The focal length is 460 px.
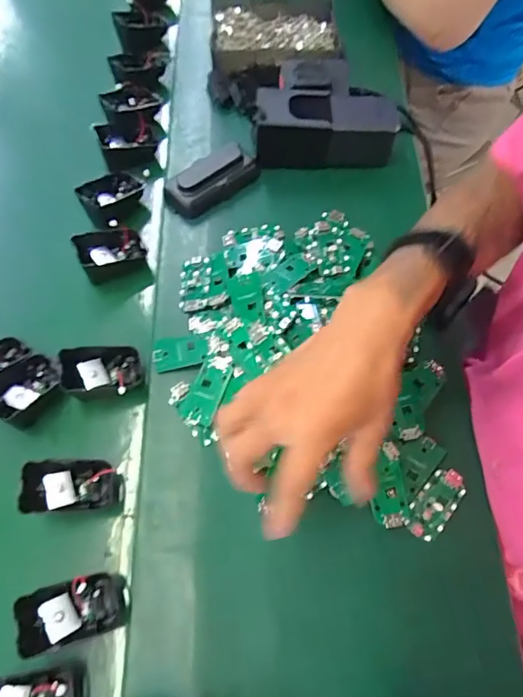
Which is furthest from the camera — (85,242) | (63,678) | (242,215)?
(242,215)

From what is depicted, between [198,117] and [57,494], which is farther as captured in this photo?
[198,117]

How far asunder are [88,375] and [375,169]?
0.403 metres

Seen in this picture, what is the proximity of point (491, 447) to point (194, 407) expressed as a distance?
0.252m

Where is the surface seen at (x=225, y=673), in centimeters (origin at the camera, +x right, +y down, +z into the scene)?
(-2.9, 26.2, 34.7)

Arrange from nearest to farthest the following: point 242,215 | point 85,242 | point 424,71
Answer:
point 85,242 < point 242,215 < point 424,71

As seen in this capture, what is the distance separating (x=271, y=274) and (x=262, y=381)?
0.175m

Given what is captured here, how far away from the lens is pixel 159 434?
40.0 centimetres

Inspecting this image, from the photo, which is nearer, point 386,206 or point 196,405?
point 196,405

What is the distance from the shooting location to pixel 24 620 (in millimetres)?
315

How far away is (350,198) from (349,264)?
143 millimetres

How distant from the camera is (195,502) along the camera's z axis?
1.259 feet

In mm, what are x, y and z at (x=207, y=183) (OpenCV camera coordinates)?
(-58, -175, 514)

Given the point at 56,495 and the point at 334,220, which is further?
the point at 334,220

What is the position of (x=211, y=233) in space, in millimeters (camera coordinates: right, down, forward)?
(-55, -125, 521)

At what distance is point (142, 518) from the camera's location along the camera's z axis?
36.7cm

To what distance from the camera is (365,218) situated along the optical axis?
579 millimetres

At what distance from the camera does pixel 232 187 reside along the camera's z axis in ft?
1.737

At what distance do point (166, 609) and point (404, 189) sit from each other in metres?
0.520

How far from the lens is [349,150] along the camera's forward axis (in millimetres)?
544

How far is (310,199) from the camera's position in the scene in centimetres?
56.1

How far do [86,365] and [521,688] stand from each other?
484mm

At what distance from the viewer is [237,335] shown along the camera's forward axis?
43.4 centimetres
